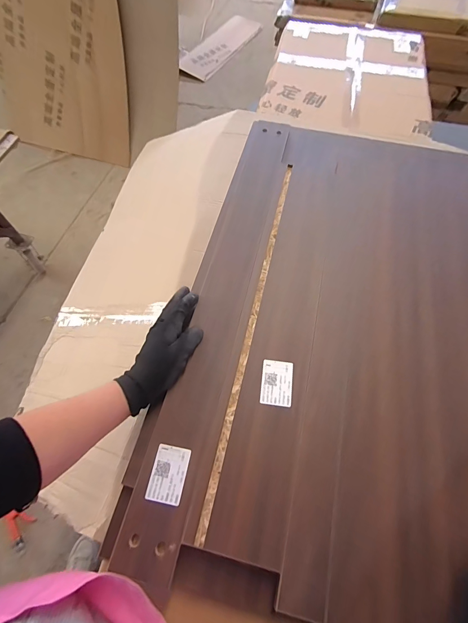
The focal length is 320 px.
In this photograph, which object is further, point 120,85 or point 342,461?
point 120,85

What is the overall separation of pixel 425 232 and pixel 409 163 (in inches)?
7.00

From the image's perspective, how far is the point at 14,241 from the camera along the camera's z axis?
1.475m

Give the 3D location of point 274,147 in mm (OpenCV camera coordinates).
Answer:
(82, -329, 647)

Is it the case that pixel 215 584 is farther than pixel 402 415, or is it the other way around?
pixel 402 415

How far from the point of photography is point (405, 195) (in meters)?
0.590

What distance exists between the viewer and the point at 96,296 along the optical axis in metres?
0.645

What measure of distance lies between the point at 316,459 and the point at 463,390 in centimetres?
22.5

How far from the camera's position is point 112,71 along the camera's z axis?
1778mm

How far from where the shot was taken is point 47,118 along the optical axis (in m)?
1.975

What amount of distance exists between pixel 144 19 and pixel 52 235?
46.75 inches

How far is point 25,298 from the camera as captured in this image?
60.38 inches

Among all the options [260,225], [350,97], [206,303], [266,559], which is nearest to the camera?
[266,559]

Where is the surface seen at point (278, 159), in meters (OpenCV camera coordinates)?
(0.087, -0.300, 0.633)

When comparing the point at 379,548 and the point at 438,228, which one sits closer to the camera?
the point at 379,548

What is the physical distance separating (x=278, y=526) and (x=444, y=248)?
49.2cm

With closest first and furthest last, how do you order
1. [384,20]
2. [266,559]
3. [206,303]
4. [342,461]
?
[266,559], [342,461], [206,303], [384,20]

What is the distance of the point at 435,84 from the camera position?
1.801 meters

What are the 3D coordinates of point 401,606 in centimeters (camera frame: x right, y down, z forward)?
(17.0, 29.9, 32.6)

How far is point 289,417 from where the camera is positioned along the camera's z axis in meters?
0.407

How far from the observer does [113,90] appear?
6.013 feet

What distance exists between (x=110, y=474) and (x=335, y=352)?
348 millimetres

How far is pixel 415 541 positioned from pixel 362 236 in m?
0.426
